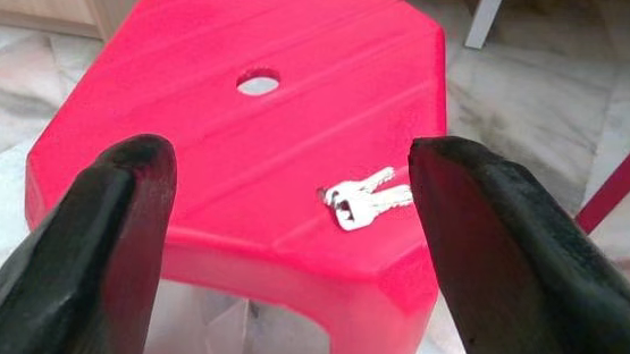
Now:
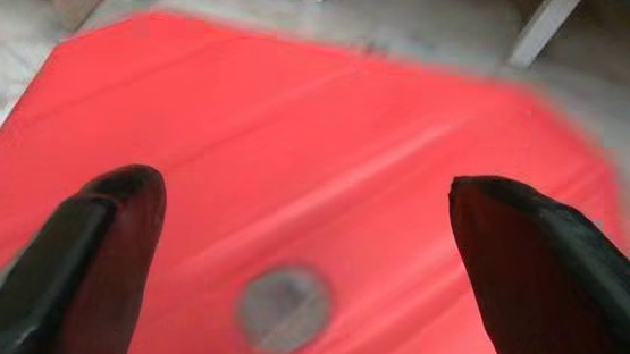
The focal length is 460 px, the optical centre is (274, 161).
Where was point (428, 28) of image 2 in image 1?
hidden
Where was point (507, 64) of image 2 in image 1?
[465, 46]
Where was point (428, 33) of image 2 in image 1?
hidden
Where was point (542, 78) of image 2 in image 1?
[494, 56]
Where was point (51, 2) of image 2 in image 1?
[100, 40]
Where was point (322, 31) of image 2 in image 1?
hidden
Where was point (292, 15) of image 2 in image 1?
hidden
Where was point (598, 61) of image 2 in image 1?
[541, 39]
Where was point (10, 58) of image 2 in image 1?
[69, 82]
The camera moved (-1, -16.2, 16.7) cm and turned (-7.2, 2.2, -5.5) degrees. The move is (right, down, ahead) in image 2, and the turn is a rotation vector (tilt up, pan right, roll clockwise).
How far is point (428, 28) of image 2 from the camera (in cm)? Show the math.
Same point in image 1: hidden, so can't triangulate
Depth by eye ≈ 86.1 cm
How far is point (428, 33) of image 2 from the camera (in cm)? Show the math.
Same point in image 1: hidden, so can't triangulate
Depth by eye ≈ 85.6 cm
